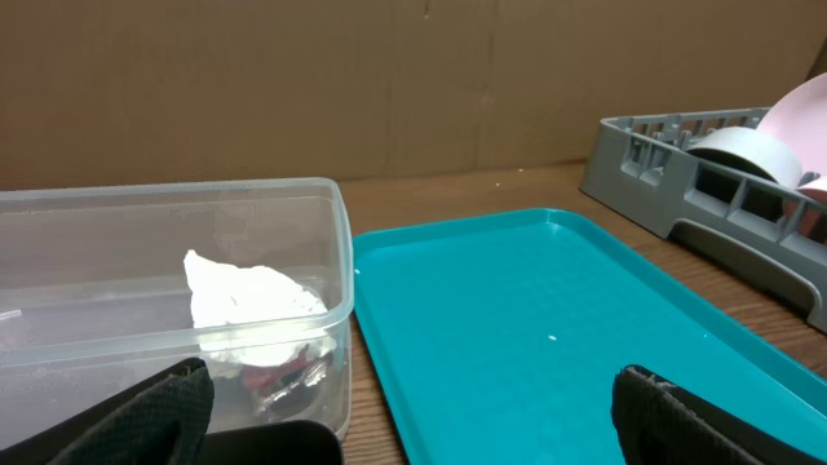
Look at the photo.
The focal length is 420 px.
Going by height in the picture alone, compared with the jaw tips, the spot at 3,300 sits higher.
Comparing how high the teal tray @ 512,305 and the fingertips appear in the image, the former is higher.
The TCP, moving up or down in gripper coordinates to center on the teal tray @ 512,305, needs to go 6.1 inches down.
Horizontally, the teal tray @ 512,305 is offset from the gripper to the right.
